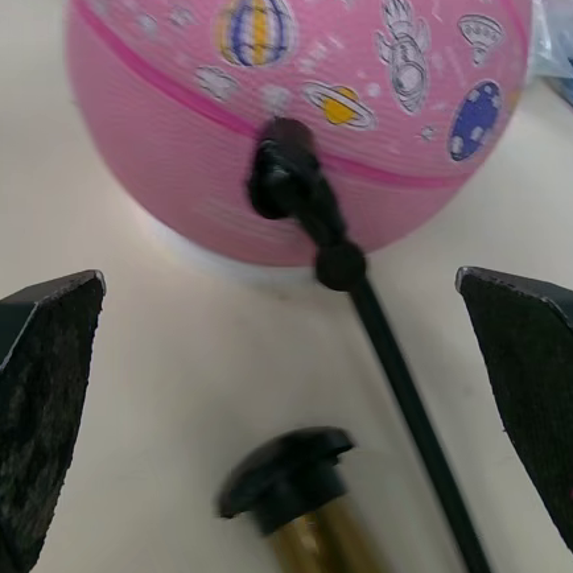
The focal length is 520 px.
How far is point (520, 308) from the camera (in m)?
0.08
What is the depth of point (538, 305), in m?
0.08
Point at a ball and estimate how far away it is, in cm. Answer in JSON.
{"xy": [387, 45], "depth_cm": 13.7}
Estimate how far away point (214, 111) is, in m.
0.15
